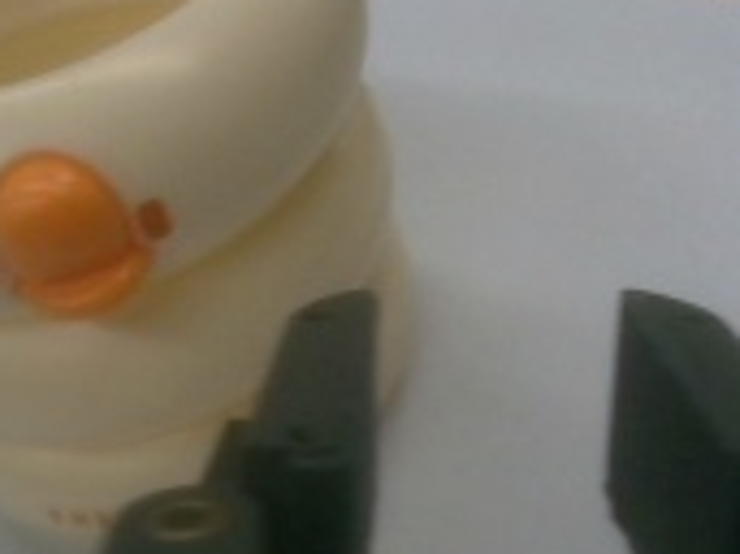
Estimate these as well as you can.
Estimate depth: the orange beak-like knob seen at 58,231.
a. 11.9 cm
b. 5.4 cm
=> a
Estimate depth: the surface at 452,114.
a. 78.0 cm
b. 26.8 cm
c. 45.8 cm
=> b
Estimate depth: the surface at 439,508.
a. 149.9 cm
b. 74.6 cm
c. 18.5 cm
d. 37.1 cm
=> c
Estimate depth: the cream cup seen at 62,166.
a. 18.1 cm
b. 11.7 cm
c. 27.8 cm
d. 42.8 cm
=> b
